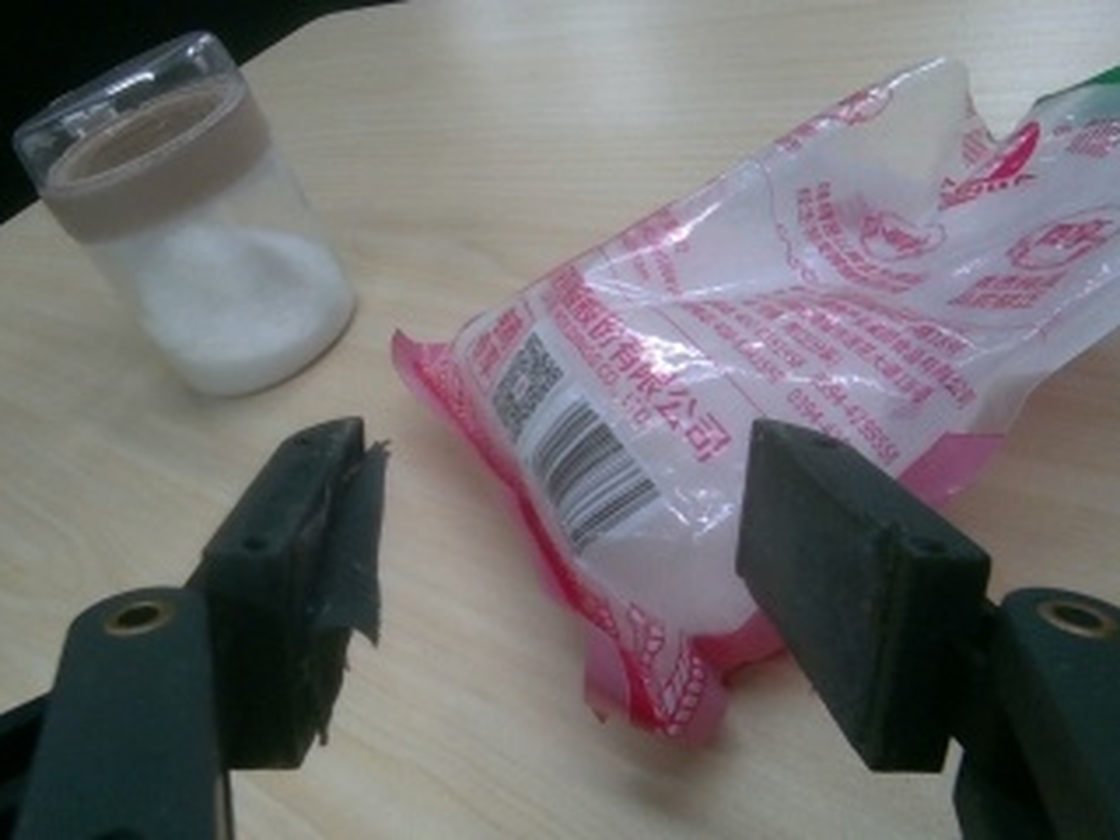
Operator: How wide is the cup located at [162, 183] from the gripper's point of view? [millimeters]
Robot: Around 71 mm
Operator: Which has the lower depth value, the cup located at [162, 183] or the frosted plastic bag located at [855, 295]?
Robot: The frosted plastic bag
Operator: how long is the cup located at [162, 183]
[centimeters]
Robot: Around 12.1 cm
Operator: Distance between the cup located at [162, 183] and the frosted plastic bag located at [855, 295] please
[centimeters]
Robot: Around 20.0 cm
